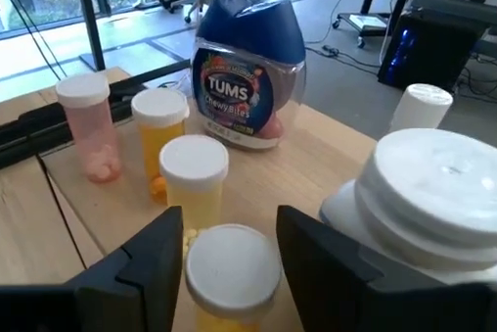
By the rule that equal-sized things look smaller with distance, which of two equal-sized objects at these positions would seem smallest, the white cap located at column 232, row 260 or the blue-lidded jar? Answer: The blue-lidded jar
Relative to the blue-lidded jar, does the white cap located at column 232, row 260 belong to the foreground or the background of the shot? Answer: The foreground
